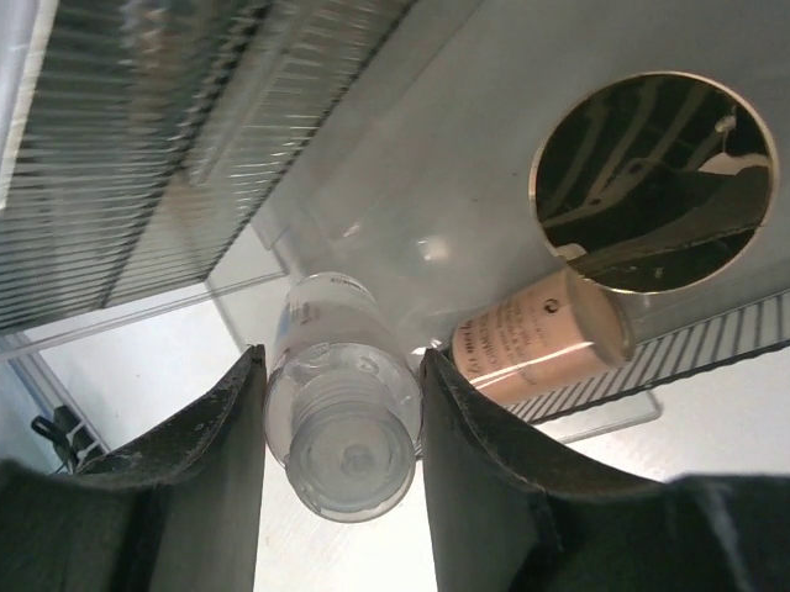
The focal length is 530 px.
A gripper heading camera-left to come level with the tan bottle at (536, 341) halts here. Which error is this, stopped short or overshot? overshot
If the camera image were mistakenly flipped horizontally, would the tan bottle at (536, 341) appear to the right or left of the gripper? left
